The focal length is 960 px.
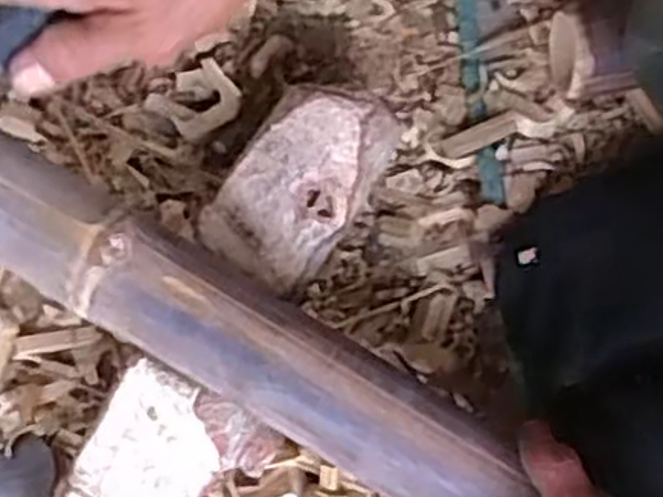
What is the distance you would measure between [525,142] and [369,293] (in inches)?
5.28

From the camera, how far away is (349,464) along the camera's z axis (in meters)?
0.481

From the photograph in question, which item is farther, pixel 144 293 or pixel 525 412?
pixel 525 412

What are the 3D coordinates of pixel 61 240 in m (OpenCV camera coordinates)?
(-0.133, -0.004, 0.476)

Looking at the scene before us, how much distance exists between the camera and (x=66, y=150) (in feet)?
1.976

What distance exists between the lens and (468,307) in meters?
0.572

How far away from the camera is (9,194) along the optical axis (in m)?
0.476

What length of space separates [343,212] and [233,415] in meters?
0.128

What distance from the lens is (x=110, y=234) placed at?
47.7 centimetres

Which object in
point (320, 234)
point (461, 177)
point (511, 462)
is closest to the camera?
point (511, 462)

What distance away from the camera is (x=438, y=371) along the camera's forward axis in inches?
22.24

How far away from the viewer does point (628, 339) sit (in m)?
0.533

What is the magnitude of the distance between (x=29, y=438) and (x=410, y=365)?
0.231 m

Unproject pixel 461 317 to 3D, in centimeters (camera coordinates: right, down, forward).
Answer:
(7.8, 4.2, 57.1)

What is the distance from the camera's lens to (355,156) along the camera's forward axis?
0.547 m

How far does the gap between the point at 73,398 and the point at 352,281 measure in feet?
0.595

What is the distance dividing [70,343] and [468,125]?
0.903 feet

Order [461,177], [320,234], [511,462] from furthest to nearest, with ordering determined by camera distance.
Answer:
[461,177], [320,234], [511,462]

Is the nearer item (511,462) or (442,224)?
(511,462)

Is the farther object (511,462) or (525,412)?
(525,412)

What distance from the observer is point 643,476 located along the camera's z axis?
0.518 m

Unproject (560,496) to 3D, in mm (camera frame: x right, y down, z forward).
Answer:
(111, 120, 453)

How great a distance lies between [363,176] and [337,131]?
2.9cm
